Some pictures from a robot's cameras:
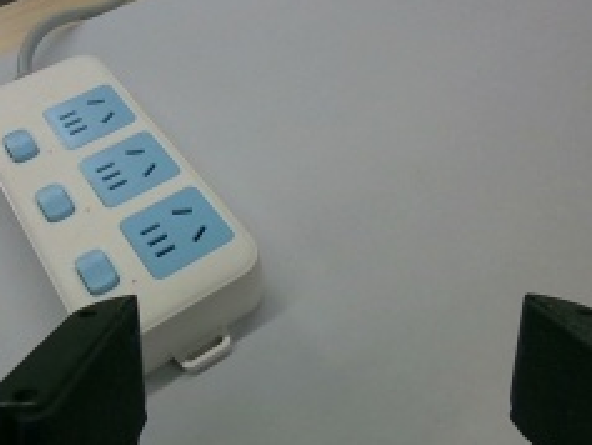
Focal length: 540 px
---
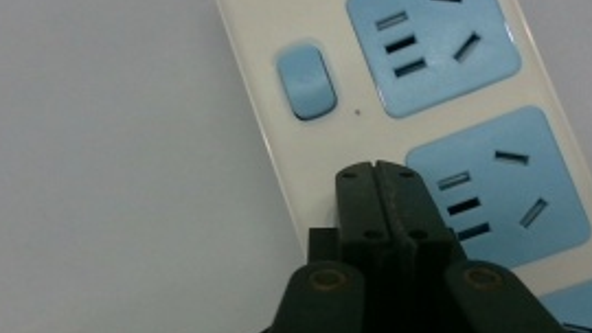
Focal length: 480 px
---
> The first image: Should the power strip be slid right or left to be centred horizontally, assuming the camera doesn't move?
right
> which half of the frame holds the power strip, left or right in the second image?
right
